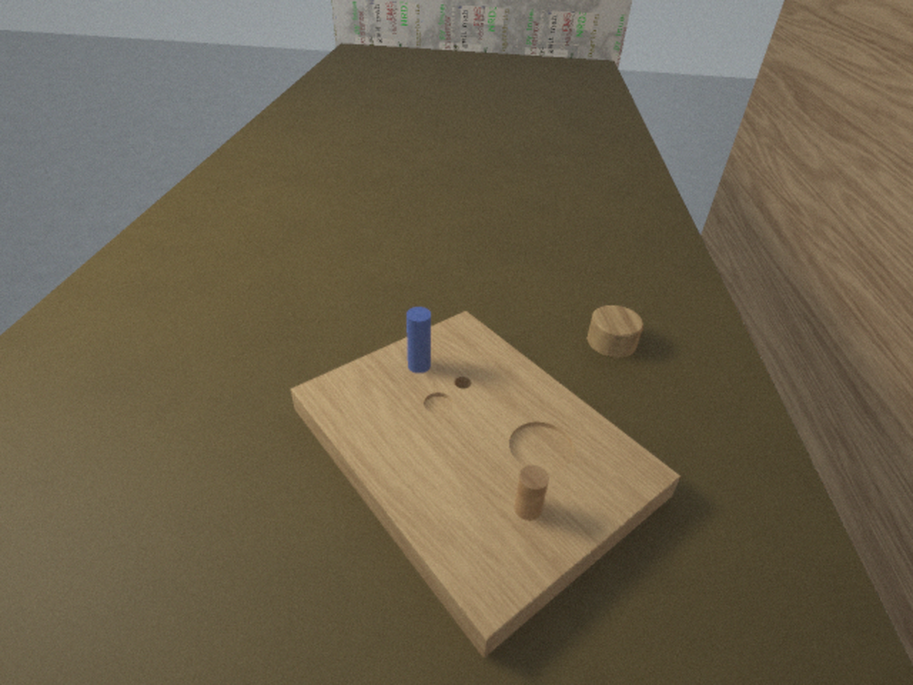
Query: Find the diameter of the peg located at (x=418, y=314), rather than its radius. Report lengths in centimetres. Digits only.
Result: 1.5
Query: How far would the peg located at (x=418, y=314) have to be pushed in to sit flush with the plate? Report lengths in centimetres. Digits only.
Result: 4.3
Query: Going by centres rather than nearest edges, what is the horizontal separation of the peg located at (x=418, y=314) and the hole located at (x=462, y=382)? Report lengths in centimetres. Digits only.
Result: 3.3
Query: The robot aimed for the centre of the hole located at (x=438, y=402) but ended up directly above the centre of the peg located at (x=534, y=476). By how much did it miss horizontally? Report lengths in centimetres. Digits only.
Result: 8.9
